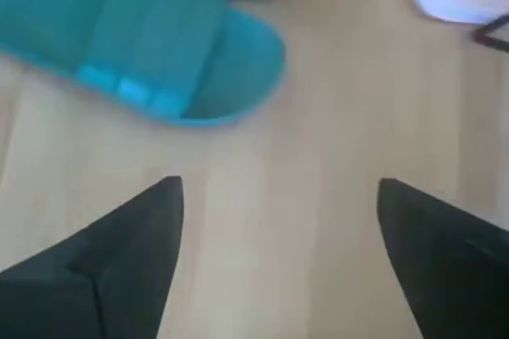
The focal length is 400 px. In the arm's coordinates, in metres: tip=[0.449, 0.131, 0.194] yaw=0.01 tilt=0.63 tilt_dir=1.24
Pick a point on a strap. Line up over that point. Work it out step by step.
Strap: pixel (157, 27)
Where the gripper would land: (198, 218)
Error right in the image ≈ -0.038 m
Error up in the image ≈ 0.114 m
Image right, in the arm's axes = (cos(yaw), sin(yaw)) = (cos(0.01), sin(0.01)) = (1.000, 0.010)
Image up, in the arm's axes = (-sin(yaw), cos(yaw)) = (-0.010, 1.000)
Move = error right × image right + error up × image up = -0.038 × (1.000, 0.010) + 0.114 × (-0.010, 1.000) = (-0.039, 0.114) m
New position = tip + move = (0.449, 0.131) + (-0.039, 0.114) = (0.410, 0.245) m
Length of the move = √((-0.039)² + 0.114²) = 0.120 m
Lined up to begin with (within 0.02 m)? 0.120 ≥ 0.02, so no
